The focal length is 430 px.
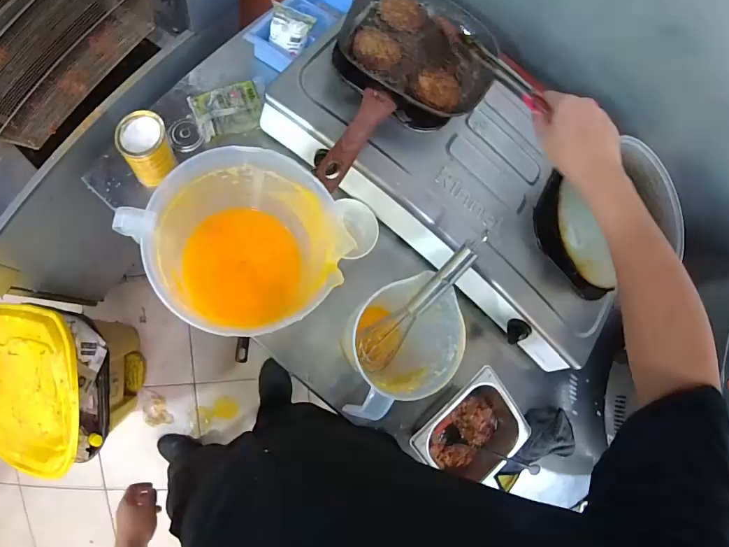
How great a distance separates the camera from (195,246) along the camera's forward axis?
588 mm

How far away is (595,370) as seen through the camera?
820 mm

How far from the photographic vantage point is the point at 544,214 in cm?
69.7

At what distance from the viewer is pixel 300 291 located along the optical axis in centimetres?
60.7

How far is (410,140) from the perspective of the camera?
0.651 meters

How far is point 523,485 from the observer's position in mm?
761

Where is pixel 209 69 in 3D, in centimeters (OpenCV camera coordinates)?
(-26.7, -38.0, 69.0)

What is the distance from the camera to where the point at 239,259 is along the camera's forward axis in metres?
0.599

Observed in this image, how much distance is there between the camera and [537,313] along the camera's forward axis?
0.681 m

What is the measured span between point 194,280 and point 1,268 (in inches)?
16.60

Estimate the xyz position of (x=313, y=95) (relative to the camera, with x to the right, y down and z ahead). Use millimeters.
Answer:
(-69, -275, 624)

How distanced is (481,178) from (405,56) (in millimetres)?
228

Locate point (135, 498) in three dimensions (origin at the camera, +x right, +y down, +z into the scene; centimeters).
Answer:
(-35.9, 37.1, 55.7)

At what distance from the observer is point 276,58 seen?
679 millimetres
